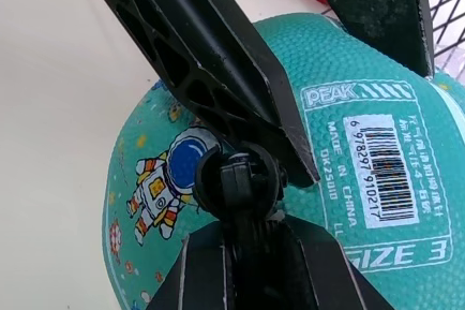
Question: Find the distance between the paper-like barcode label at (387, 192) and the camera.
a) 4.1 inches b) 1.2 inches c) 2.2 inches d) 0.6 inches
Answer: a

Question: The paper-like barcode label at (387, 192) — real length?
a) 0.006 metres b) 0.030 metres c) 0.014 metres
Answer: b

